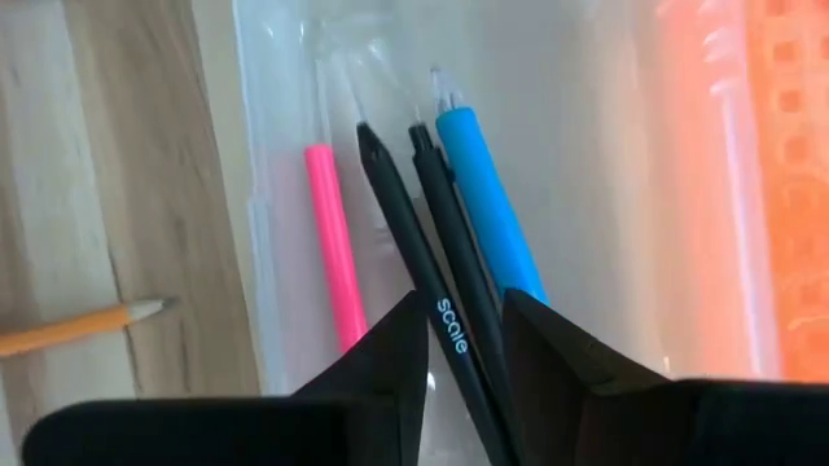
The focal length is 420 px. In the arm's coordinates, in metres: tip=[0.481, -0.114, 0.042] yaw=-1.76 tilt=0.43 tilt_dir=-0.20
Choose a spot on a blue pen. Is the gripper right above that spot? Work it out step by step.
Blue pen: at (491, 194)
Going straight down, the gripper lands at: (455, 295)
Error right in the image ~ 0.010 m
Error up in the image ~ 0.031 m
Image right, in the arm's axes = (cos(yaw), sin(yaw)) = (cos(-1.76), sin(-1.76)) = (-0.188, -0.982)
Image up, in the arm's axes = (-sin(yaw), cos(yaw)) = (0.982, -0.188)
Move = error right * image right + error up * image up = 0.010 * (-0.188, -0.982) + 0.031 * (0.982, -0.188) = (0.029, -0.016) m
New position = tip + move = (0.481, -0.114) + (0.029, -0.016) = (0.510, -0.130) m
Distance to move = sqrt(0.029**2 + (-0.016)**2) = 0.033 m
Lined up (within 0.02 m)? 0.033 >= 0.02, so no
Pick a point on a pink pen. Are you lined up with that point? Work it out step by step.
Pink pen: at (333, 240)
Going straight down, the gripper lands at: (455, 295)
Error right in the image ~ -0.040 m
Error up in the image ~ 0.017 m
Image right, in the arm's axes = (cos(yaw), sin(yaw)) = (cos(-1.76), sin(-1.76)) = (-0.188, -0.982)
Image up, in the arm's axes = (-sin(yaw), cos(yaw)) = (0.982, -0.188)
Move = error right * image right + error up * image up = -0.040 * (-0.188, -0.982) + 0.017 * (0.982, -0.188) = (0.024, 0.036) m
New position = tip + move = (0.481, -0.114) + (0.024, 0.036) = (0.505, -0.078) m
Distance to move = sqrt(0.024**2 + 0.036**2) = 0.043 m
Lined up (within 0.02 m)? 0.043 >= 0.02, so no
